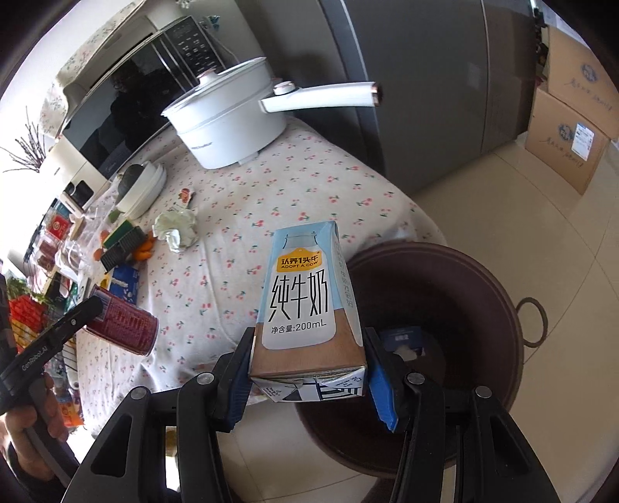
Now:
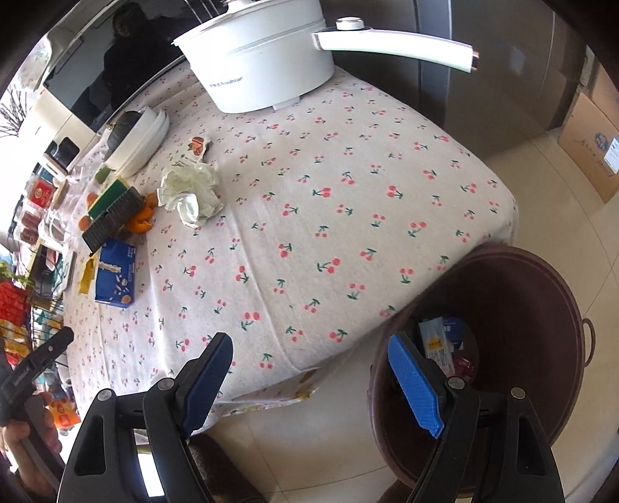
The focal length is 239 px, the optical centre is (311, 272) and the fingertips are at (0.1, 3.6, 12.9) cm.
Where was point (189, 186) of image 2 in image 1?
[174, 224]
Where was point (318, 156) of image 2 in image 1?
[260, 199]
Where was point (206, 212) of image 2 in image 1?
[185, 242]
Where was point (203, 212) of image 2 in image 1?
[183, 243]
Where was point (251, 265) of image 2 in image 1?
[210, 275]
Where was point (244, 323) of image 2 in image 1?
[202, 311]
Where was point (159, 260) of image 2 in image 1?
[155, 277]
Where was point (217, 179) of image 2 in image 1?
[195, 220]
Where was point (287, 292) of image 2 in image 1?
[228, 289]
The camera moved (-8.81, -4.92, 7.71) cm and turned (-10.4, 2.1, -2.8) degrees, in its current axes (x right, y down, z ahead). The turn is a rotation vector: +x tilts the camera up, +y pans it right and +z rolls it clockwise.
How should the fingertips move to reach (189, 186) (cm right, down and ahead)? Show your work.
Same point in image 1: (174, 224)
Lens distortion: too large to triangulate
Depth ≈ 20.1 cm
Right of the camera ≈ -11.9 cm
Down from the camera ≈ -8.4 cm
Offset = (right, down, depth) − fingertips = (-11.9, -8.4, 20.1) − (0.1, 3.6, 12.9) = (-12.0, -12.0, 7.2) cm
Between the fingers? no
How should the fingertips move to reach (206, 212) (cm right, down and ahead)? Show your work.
Same point in image 1: (185, 242)
Lens distortion: too large to triangulate
Depth ≈ 22.1 cm
Right of the camera ≈ -10.7 cm
Down from the camera ≈ -6.1 cm
Offset = (right, down, depth) − fingertips = (-10.7, -6.1, 22.1) − (0.1, 3.6, 12.9) = (-10.8, -9.7, 9.2) cm
Between the fingers? no
